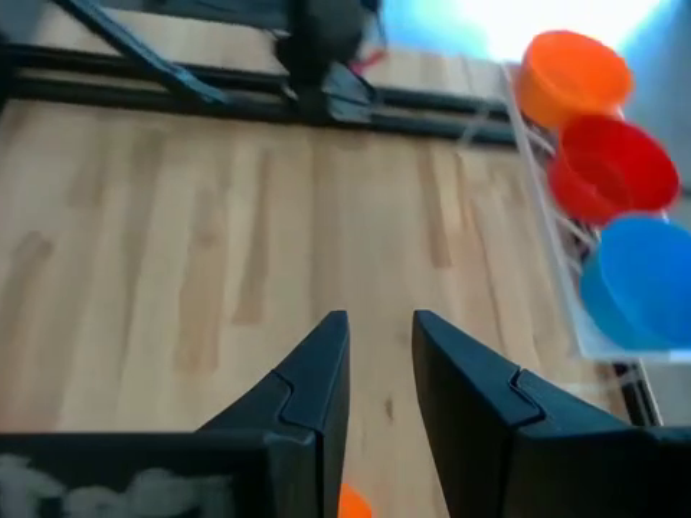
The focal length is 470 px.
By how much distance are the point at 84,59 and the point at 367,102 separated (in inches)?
14.48

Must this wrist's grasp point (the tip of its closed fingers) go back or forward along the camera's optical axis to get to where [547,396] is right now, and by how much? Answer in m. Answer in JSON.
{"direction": "back", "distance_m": 0.043}

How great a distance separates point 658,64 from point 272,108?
2718mm

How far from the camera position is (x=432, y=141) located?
665 millimetres

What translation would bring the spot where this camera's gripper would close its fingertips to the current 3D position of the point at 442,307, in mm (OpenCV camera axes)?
(101, 37, 432)

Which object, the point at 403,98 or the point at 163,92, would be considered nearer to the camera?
the point at 163,92

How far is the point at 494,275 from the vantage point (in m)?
0.575

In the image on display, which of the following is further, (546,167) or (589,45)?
(589,45)

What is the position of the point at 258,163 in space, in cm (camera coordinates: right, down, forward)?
(-11.0, -12.0, 59.0)

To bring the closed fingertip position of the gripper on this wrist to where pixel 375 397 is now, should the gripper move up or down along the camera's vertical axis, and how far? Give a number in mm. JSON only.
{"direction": "down", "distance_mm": 123}

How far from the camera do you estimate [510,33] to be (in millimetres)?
2371

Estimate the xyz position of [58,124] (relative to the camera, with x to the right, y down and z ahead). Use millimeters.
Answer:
(-347, -163, 561)

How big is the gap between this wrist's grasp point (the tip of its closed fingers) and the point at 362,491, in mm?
380

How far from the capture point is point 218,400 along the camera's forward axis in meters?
0.447

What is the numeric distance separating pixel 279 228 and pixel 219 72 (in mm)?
243

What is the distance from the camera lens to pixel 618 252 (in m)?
0.410

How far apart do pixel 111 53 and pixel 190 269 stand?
12.79 inches

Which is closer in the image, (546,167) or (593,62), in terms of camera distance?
(546,167)

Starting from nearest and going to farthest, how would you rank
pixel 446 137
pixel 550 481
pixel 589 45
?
1. pixel 550 481
2. pixel 589 45
3. pixel 446 137

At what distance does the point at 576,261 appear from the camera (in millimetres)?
422

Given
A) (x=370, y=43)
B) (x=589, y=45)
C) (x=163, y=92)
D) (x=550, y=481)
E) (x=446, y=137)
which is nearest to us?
(x=550, y=481)

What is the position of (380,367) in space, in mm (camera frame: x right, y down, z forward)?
(37, 114, 493)

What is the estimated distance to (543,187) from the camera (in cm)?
44.7

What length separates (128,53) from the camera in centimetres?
51.7

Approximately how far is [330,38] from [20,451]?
561 millimetres

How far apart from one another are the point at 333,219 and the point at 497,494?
51.5cm

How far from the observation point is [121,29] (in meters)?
0.497
